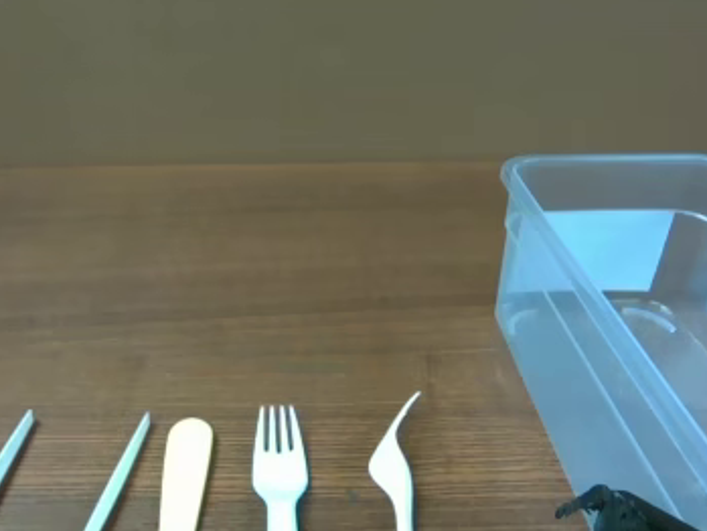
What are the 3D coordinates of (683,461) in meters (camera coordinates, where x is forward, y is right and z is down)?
(0.204, 0.098, 0.058)

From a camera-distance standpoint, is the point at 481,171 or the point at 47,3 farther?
the point at 481,171

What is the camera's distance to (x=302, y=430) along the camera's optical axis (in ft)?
1.095

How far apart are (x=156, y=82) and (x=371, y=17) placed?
0.193m

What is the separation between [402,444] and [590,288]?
0.388ft

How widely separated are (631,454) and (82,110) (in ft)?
1.711

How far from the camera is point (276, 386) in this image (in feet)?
1.184

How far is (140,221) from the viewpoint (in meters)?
0.509

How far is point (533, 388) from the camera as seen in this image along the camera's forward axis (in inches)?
14.11

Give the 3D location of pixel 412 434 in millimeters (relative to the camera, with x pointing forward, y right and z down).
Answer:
(336, 29, 86)

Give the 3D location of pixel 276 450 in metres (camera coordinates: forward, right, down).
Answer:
(0.317, -0.038, 0.091)

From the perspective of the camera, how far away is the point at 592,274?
429 millimetres

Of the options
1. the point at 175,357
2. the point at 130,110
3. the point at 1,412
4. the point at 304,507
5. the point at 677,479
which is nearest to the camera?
the point at 677,479

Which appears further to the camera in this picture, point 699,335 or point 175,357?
point 699,335

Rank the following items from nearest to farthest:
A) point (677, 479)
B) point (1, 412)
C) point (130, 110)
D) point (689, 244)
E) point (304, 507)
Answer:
point (677, 479) < point (304, 507) < point (1, 412) < point (689, 244) < point (130, 110)

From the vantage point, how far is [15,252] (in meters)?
0.463

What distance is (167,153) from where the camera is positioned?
0.606 meters

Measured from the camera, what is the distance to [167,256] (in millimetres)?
470

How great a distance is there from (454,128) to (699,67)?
0.703 ft

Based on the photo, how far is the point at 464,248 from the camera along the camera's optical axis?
0.495 meters

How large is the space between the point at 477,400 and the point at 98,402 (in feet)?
0.671

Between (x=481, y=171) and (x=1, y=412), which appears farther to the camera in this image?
(x=481, y=171)

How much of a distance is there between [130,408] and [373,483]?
0.134m
